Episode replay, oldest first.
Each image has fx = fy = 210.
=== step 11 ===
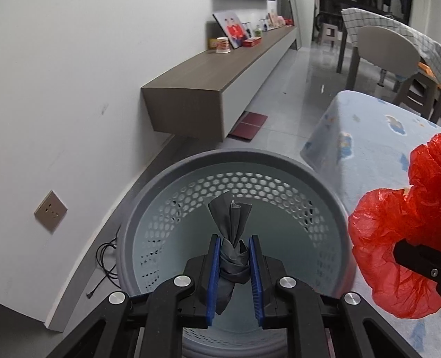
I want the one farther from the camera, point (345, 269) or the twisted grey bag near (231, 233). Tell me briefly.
Point (345, 269).

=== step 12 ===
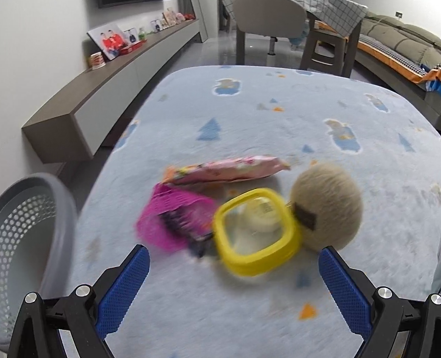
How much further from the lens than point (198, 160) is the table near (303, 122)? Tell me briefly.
0.052 metres more distance.

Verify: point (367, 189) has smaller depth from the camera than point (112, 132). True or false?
true

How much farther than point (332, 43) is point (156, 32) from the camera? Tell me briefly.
Estimated 0.358 metres.

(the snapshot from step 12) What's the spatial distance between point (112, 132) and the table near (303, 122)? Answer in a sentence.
They're about 1.082 metres apart.

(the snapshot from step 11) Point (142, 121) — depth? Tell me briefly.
Maybe 0.766 metres.

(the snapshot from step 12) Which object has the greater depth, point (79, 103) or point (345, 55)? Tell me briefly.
Point (345, 55), I'd say.

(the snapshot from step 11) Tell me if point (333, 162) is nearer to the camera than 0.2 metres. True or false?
false

